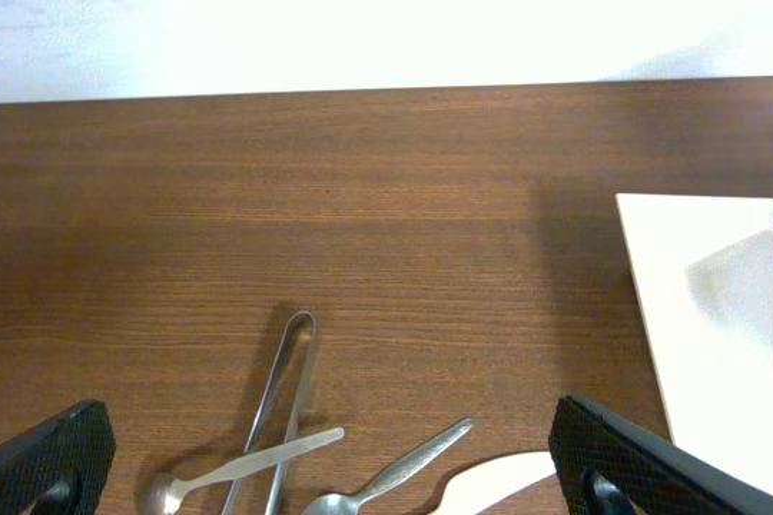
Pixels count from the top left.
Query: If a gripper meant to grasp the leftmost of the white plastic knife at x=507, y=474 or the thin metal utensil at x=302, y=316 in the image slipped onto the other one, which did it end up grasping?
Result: The white plastic knife.
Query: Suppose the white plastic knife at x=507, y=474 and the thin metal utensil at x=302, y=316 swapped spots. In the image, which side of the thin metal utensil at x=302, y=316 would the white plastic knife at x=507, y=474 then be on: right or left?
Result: Left.
